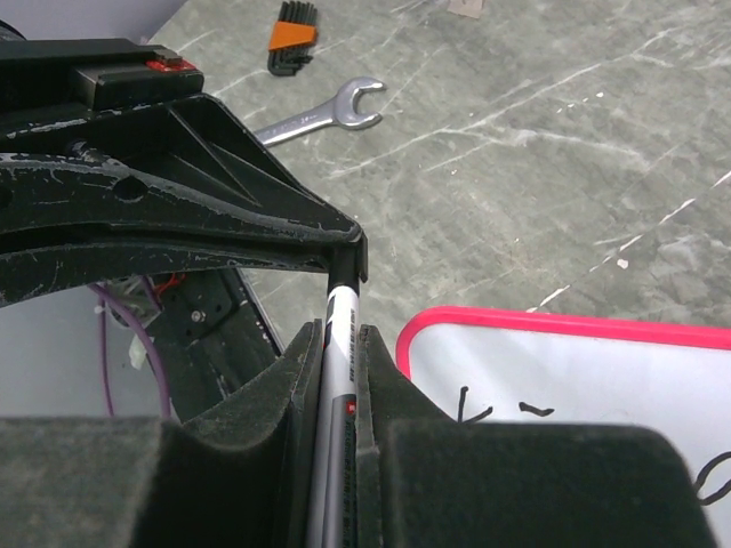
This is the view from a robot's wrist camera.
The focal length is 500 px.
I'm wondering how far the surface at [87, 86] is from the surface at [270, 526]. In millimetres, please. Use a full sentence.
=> The surface at [87, 86] lies at a distance from the surface at [270, 526] of about 140 mm.
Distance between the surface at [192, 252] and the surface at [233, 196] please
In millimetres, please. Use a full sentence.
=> The vector from the surface at [192, 252] to the surface at [233, 196] has a length of 24 mm.
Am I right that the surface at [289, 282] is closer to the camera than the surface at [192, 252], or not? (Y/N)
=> N
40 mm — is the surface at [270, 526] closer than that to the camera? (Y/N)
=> N
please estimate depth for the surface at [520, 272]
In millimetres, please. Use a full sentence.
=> In this image, the depth of the surface at [520, 272] is roughly 366 mm.
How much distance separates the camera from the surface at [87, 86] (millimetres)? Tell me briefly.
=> The surface at [87, 86] is at a depth of 146 mm.
